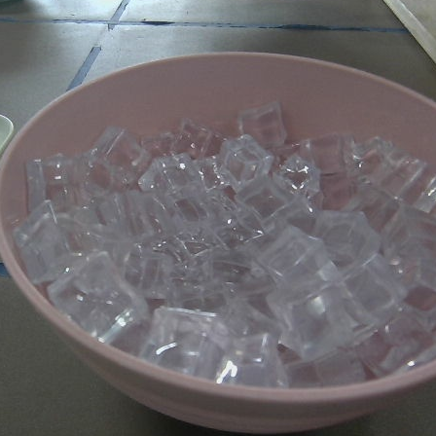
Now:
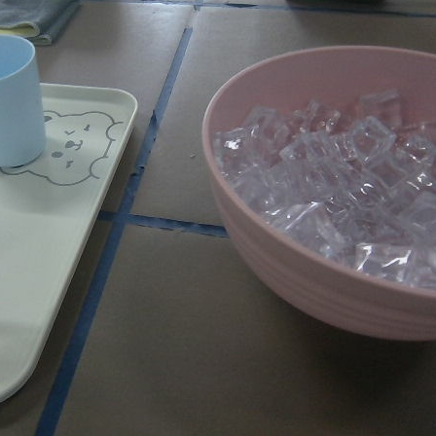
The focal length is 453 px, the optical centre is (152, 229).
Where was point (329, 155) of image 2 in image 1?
[194, 183]
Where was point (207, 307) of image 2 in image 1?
[41, 380]
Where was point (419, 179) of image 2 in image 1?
[300, 208]
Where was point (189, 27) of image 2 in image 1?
[97, 46]
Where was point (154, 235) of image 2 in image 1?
out of view
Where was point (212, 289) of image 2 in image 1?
[53, 355]
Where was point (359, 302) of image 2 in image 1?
[152, 397]
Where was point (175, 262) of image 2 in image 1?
[16, 320]
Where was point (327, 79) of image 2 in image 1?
[195, 92]
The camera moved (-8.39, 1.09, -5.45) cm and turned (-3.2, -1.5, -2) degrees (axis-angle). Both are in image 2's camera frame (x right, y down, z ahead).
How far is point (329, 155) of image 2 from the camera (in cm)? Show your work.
In image 1: (194, 183)
Lens distortion: small
With the camera's turn undone = (194, 183) rotated by (3.2, 1.5, 2) degrees = (208, 159)
Shift in x = 208 - 329 = -121 px
Pixels from centre = 208 - 152 = 56 px
Depth = (focal length × move right - pixels from centre × move ahead) / shift = (453 × (-8.39) - 56 × (-5.45)) / (-121) = (-3800.67 - (-305.2)) / (-121) = -3495.47 / (-121) = 28.9 cm
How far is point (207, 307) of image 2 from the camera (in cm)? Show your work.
In image 1: (41, 380)
Lens distortion: small
With the camera's turn undone = (41, 380) rotated by (3.2, 1.5, 2) degrees = (51, 348)
Shift in x = 51 - 207 = -156 px
Pixels from centre = 51 - 152 = -101 px
Depth = (focal length × move right - pixels from centre × move ahead) / shift = (453 × (-8.39) - (-101) × (-5.45)) / (-156) = (-3800.67 - 550.45) / (-156) = -4351.12 / (-156) = 27.9 cm
